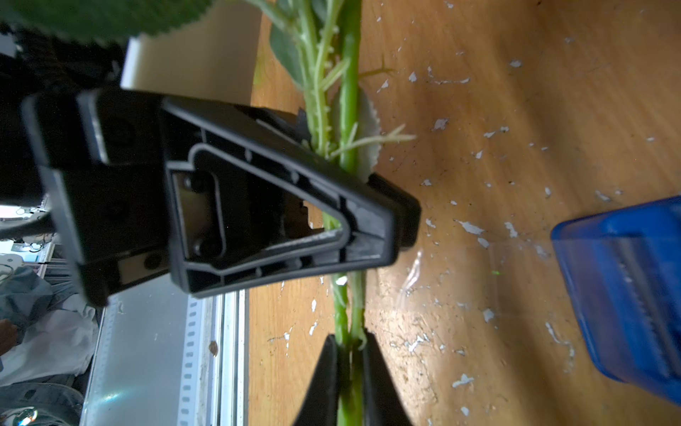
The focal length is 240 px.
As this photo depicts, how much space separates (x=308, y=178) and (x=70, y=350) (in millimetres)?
1050

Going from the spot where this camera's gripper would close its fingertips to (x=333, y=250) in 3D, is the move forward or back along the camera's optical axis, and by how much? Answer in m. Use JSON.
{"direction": "back", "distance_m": 0.025}

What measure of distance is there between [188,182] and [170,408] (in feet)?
1.24

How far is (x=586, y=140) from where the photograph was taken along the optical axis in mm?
120

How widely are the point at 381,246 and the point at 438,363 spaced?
0.12m

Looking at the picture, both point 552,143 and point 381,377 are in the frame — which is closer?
point 381,377

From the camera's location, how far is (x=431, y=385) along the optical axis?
0.14 m

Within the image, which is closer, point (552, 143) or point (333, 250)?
point (333, 250)

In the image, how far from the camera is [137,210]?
0.259 ft

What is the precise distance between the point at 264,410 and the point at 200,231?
20.4 centimetres

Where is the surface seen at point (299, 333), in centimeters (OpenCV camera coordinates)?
(-3.8, 9.8, 20.6)

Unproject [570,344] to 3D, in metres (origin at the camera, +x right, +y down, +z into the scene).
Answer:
(0.104, 0.057, 0.109)

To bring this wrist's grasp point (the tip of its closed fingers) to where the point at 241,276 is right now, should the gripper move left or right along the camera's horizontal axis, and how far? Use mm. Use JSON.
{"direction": "left", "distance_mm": 37}

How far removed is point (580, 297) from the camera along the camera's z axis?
0.10 m

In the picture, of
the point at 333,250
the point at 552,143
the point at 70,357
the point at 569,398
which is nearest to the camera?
the point at 333,250

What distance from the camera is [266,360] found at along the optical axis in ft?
0.73

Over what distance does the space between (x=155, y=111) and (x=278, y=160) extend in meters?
0.04

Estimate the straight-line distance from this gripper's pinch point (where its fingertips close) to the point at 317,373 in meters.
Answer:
0.02

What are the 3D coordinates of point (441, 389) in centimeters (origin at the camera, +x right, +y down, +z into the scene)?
(5.5, 9.4, 13.5)

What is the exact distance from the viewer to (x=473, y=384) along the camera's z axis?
12.7cm

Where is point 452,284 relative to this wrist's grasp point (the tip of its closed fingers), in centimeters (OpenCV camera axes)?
(6.4, -1.0, 4.8)

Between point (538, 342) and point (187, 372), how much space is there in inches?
14.53

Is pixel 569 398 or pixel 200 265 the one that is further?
pixel 569 398

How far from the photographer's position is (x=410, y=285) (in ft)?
0.52

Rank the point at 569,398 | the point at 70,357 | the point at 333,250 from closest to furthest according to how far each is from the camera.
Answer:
1. the point at 333,250
2. the point at 569,398
3. the point at 70,357

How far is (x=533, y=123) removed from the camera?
135 millimetres

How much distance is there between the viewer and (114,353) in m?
0.48
